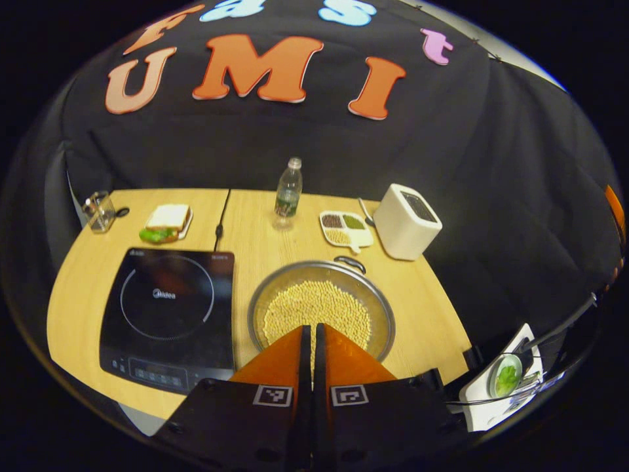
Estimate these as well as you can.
Query: Report the depth value at the induction cooktop at <169, 316>. Give it in centimetres. Number only.
Result: 26.2
Query: Does point <457, 219> sit beyond the 100 centimetres mark from the camera? Reply YES or NO.
Result: NO
Query: Would you say the plastic bottle at <287, 194> lies more than 36 centimetres from where the camera is? Reply YES or NO.
Result: YES
Query: Quick one: depth of the wooden table at <428, 308>? Give it in centimetres. Number only.
Result: 46.3
